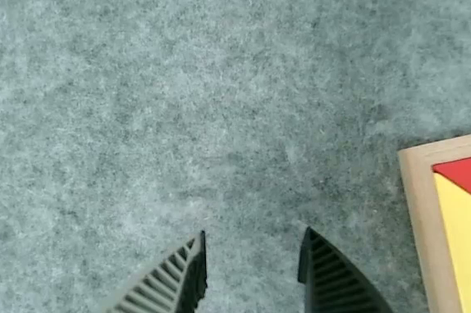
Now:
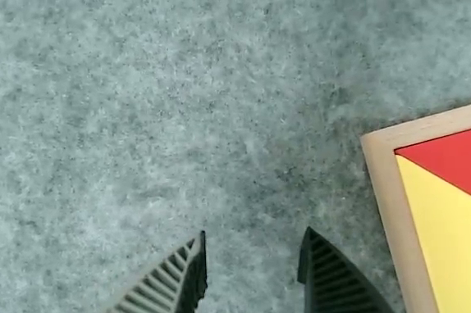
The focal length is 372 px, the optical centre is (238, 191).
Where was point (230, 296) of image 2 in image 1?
[259, 297]
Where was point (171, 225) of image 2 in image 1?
[206, 225]
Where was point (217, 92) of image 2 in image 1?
[261, 100]
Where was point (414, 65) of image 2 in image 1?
[452, 86]
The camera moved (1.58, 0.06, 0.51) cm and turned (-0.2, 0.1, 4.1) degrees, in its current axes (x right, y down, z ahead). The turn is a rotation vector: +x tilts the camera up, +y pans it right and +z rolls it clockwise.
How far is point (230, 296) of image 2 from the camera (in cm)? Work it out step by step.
Match in image 1: (259, 297)
Lens distortion: small
With the camera's turn undone = (259, 297) rotated by (0.2, -0.1, -4.1) degrees = (266, 294)
Parallax in x = 266 − 230 = 36 px
Pixels from centre = 266 − 238 = 28 px
Depth = (focal length × move right − pixels from centre × move ahead) / parallax = (372 × 1.58 − 28 × 0.51) / 36 = (587.76 − 14.28) / 36 = 573.48 / 36 = 15.9 cm
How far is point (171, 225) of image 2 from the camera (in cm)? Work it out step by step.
Match in image 1: (206, 225)
Lens distortion: small
With the camera's turn undone = (206, 225) rotated by (0.2, -0.1, -4.1) degrees = (208, 226)
Parallax in x = 208 − 171 = 37 px
Pixels from centre = 208 − 238 = -30 px
Depth = (focal length × move right − pixels from centre × move ahead) / parallax = (372 × 1.58 − (-30) × 0.51) / 37 = (587.76 − (-15.3)) / 37 = 603.06 / 37 = 16.3 cm
